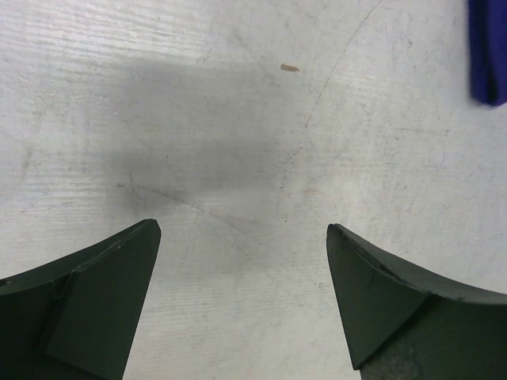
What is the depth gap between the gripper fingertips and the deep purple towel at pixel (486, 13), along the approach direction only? 15.6 cm
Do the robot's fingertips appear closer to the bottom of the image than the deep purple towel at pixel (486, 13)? yes
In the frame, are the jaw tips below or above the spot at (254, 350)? above
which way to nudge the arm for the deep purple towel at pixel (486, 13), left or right right
